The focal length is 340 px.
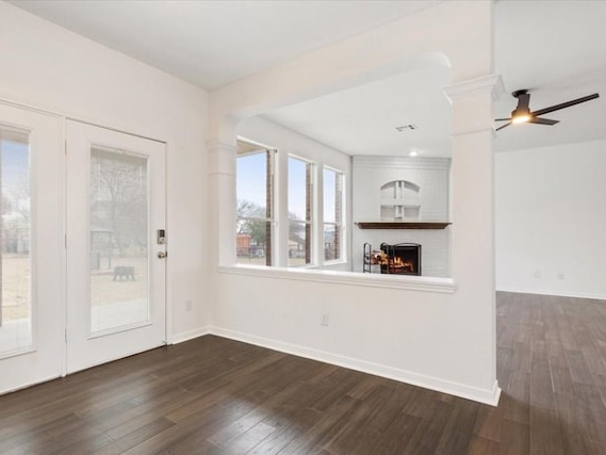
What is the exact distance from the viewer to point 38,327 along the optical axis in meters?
2.45

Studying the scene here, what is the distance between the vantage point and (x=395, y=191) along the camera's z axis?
759 cm

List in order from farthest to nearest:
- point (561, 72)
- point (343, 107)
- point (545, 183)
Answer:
point (545, 183), point (343, 107), point (561, 72)

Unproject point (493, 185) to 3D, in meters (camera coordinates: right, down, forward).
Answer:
(1.28, -0.28, 2.29)

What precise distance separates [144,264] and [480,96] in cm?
309

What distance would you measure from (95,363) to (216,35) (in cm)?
290

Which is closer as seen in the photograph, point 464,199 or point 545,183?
point 464,199

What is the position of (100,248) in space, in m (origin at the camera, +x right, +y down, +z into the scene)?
(-1.74, 0.18, 2.85)

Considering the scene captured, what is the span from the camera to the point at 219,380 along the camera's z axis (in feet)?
8.35

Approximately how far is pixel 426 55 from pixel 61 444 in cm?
333

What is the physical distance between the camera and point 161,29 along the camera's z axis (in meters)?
2.65

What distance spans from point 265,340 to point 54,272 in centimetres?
189

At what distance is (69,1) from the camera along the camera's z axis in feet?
7.59

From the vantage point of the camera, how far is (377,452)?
5.70 ft

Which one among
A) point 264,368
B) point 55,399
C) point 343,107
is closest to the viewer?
point 55,399

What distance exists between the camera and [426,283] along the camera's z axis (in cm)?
246

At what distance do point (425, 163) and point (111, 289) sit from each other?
21.8ft

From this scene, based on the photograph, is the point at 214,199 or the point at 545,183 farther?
the point at 545,183

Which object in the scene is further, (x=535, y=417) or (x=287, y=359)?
(x=287, y=359)

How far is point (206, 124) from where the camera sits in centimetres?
379

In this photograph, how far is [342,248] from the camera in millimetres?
7120

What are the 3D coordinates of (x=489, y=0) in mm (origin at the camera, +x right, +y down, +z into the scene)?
(1215, -1482, 2232)

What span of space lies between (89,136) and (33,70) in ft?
1.83
